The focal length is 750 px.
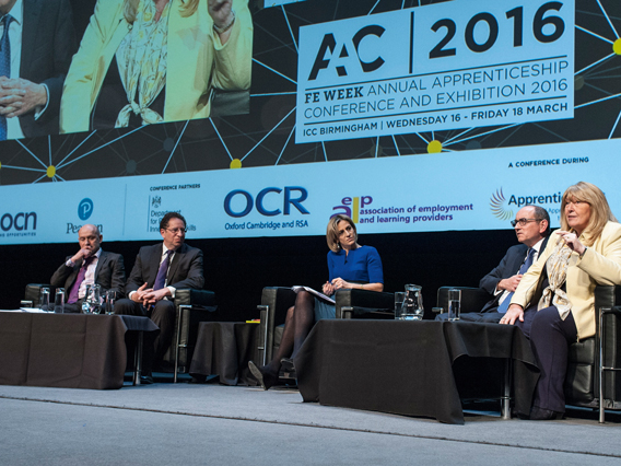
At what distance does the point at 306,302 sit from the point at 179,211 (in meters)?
1.78

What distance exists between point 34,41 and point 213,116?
208 cm

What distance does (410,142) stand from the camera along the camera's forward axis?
4.80 meters

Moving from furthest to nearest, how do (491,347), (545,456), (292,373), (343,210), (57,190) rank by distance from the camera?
(57,190)
(343,210)
(292,373)
(491,347)
(545,456)

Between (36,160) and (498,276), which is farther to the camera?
(36,160)

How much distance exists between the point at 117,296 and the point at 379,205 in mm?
1841

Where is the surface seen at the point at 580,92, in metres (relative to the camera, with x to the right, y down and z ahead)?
(1.55, -0.81, 4.31)

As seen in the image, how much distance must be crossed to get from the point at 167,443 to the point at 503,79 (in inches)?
129

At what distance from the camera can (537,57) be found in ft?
14.5

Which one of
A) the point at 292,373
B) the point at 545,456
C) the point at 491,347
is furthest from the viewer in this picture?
the point at 292,373

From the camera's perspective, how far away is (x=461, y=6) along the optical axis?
473 centimetres

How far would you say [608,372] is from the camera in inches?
120

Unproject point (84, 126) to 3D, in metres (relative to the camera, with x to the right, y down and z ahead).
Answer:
(-1.86, -0.88, 6.12)

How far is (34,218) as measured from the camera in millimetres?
6192

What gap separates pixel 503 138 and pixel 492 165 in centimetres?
18

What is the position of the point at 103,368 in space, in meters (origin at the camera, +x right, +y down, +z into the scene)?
(-1.08, 0.70, 3.88)

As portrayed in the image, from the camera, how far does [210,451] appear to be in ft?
6.59

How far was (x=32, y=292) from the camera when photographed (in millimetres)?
5204

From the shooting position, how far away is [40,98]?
251 inches

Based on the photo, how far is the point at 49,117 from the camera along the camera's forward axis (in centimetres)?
631

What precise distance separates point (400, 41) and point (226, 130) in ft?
4.71

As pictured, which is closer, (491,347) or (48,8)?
(491,347)

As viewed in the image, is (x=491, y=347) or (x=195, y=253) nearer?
(x=491, y=347)
